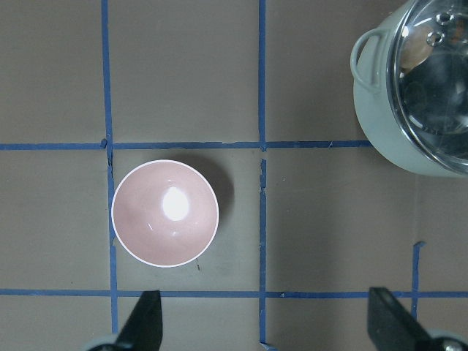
(1) How far across, left or right, is the pot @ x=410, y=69 from the jaws? Use a full sentence.
Solution: The left/right gap between the gripper fingers and the pot measures 22.1 cm right.
(2) How far back from the lens is the pot? Use a full sentence.
Solution: The distance from the camera to the pot is 45.8 cm.
(3) Compute the up-down displacement of the pot from the gripper's pointing axis in the tool frame. Use a full sentence.
Solution: The up/down move of the end effector in its own frame that lines it up with the pot is 16.8 cm up.
